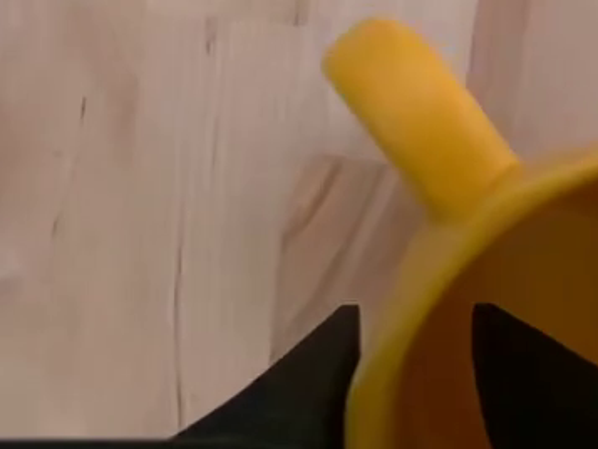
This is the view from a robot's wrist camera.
### how much deeper in the frame is point column 441, row 41 than point column 317, row 438
Tell me briefly.
Around 8.2 centimetres, I think.

### Of point column 89, row 200 and point column 568, row 223, is the latter farther from the camera?
No.

### What's the depth of point column 104, row 406 in this frame? Tell me briefly.
Depth: 17.1 centimetres.

### For the log: distance between point column 441, row 41 and point column 568, row 223? Tell me briefly.
Around 5.9 centimetres, point to point.

### What depth would a depth sensor at the camera report for point column 30, row 304? Tell me briefly.
Maybe 17.0 centimetres.

### Range to point column 123, row 268? Tell me briefly.
Estimated at 16.5 centimetres.

